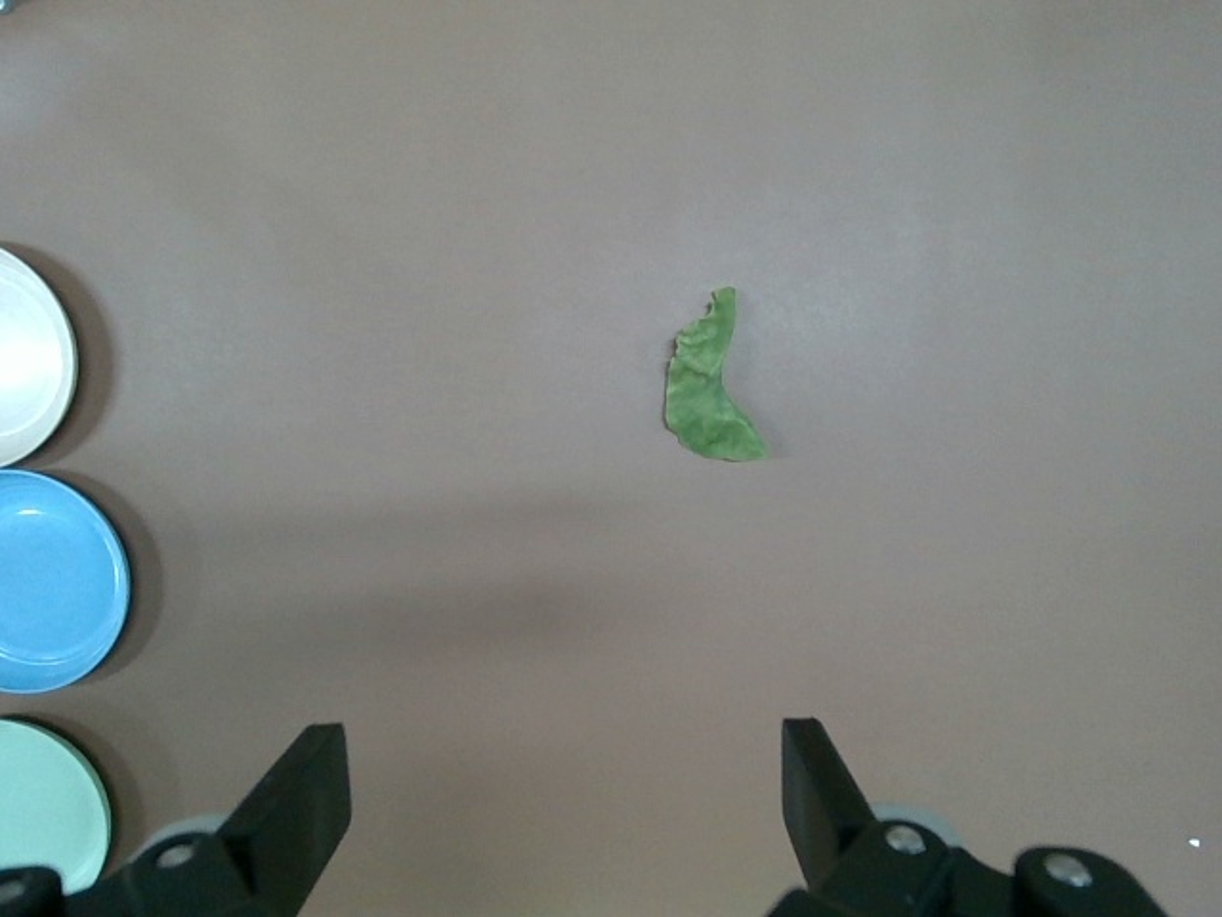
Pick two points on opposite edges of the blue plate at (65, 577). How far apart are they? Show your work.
Real size ≈ 17.8 cm
Edge pixels: (64, 484), (64, 684)
Size in pixels = 684 - 484 = 200 px
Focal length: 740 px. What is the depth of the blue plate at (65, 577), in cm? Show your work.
Distance = focal length × real size / size in pixels = 740 × 17.8 / 200 = 65.9 cm
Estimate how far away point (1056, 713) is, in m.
0.63
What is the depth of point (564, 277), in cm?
61.4
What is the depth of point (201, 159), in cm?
61.7
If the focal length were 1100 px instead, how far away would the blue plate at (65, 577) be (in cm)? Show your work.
Distance = focal length × real size / size in pixels = 1100 × 17.8 / 200 = 97.9 cm
